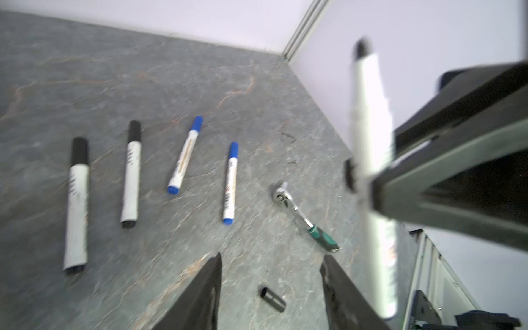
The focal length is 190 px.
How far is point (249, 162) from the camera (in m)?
0.344
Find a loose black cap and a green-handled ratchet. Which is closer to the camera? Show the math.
Loose black cap: pixel (273, 299), depth ≈ 24.0 cm
Green-handled ratchet: pixel (307, 219), depth ≈ 32.9 cm
Compare the depths: 24.0 < 32.9
Answer: loose black cap
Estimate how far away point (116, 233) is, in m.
0.201
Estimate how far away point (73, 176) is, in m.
0.196
